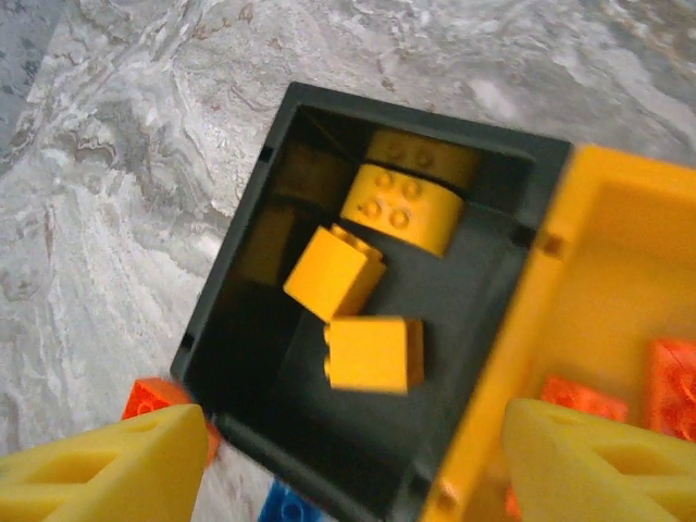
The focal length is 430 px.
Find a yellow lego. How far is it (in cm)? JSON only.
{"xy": [337, 272], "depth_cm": 21.2}
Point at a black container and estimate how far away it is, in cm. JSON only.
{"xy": [361, 454], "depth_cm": 22.2}
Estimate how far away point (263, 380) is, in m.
0.241
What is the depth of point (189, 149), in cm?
31.5
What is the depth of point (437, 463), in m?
0.137
